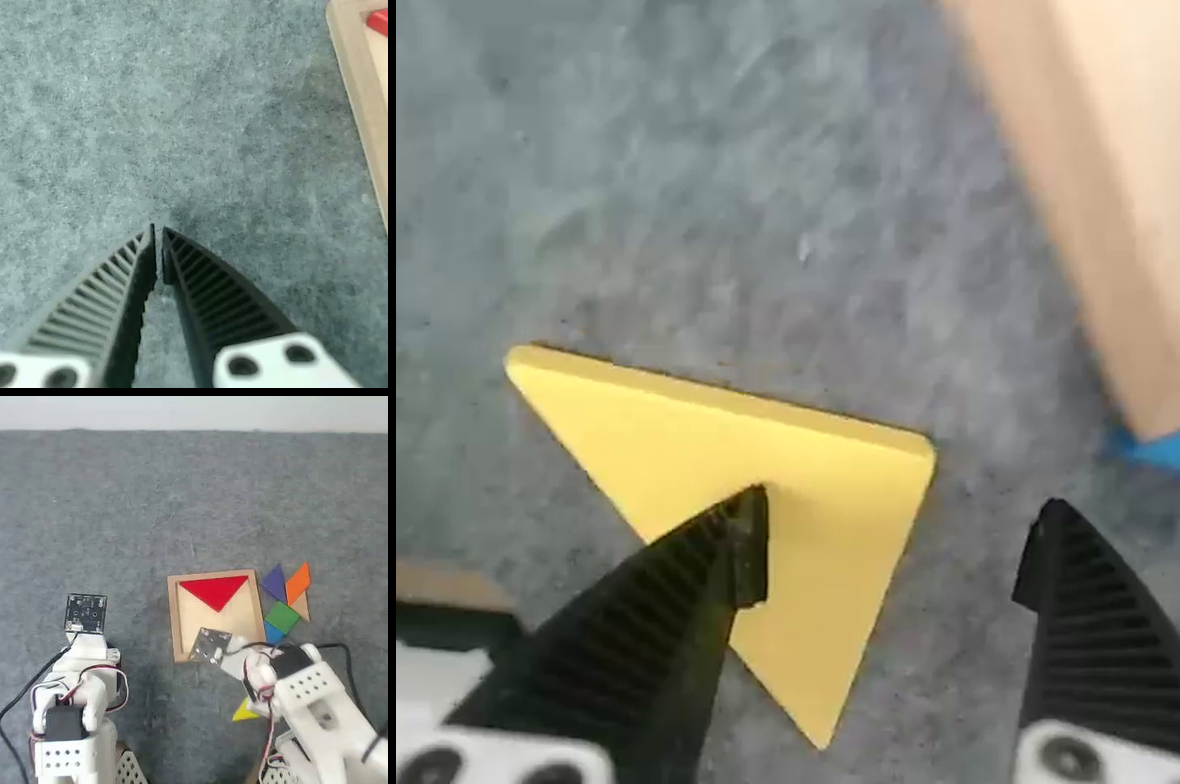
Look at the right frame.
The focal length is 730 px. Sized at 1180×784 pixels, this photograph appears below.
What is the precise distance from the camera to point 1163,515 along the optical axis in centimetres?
13.0

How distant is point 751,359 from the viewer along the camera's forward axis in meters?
0.118

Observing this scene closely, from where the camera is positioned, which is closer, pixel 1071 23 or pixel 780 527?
pixel 1071 23

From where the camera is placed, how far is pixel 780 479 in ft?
0.388

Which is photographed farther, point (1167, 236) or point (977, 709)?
point (977, 709)

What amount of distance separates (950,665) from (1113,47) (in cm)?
11.1

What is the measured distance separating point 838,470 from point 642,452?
0.032m

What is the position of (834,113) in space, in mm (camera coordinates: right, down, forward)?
(7, -39, 103)

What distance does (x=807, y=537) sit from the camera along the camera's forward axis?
0.402 feet

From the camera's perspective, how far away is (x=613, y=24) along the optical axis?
0.323ft

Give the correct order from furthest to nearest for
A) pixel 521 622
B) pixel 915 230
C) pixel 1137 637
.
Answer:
pixel 521 622 > pixel 915 230 > pixel 1137 637

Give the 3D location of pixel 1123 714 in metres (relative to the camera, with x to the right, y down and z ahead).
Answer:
(0.036, 0.035, 0.079)

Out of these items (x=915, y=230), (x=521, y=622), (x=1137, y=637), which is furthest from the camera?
(x=521, y=622)

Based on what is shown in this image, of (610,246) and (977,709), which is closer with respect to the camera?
(610,246)

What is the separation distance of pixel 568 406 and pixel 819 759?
3.65 inches

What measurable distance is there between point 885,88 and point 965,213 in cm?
2.1

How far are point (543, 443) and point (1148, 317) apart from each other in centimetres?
9.9

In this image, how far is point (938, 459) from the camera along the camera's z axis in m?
0.126

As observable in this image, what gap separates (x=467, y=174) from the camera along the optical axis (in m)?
0.107

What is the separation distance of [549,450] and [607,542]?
0.021m

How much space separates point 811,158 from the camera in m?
0.105

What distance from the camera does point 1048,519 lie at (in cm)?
11.4

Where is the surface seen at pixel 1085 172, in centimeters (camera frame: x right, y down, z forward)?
(4.2, -3.1, 10.3)
